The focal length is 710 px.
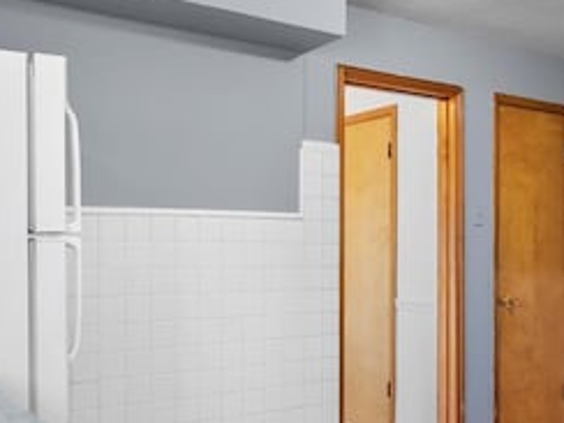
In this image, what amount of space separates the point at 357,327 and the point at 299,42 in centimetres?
211

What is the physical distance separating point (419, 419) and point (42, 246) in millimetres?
2818

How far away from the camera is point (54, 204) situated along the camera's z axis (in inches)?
81.0

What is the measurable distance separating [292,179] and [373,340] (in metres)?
1.62

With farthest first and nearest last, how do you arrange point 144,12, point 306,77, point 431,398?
1. point 431,398
2. point 306,77
3. point 144,12

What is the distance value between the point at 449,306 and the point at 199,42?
1961 mm

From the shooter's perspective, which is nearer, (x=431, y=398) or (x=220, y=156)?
(x=220, y=156)

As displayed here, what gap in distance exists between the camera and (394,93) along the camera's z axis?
4.16m

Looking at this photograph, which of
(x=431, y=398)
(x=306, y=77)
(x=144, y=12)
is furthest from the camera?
(x=431, y=398)

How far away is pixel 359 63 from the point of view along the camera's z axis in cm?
361

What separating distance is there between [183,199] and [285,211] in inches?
20.1

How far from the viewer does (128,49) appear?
9.60 feet

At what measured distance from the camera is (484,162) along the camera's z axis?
4.07 metres

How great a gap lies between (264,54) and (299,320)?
1.23m

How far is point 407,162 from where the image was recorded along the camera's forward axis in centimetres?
430

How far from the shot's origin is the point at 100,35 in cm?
286

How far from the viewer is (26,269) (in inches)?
78.1

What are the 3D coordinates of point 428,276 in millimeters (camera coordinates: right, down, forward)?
(848, 383, 4122)

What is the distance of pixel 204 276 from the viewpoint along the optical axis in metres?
3.03

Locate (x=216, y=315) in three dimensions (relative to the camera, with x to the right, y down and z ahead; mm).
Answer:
(-286, 454, 3042)

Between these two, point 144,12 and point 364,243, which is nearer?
point 144,12

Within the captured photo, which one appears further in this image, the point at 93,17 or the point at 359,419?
the point at 359,419

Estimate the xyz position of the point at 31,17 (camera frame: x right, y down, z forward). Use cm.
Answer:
(-95, -73, 272)
